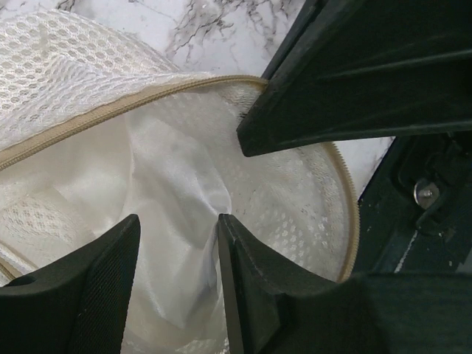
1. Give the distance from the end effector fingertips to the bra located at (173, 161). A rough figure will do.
28 millimeters
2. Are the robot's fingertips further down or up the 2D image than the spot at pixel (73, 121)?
down
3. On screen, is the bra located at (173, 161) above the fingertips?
yes
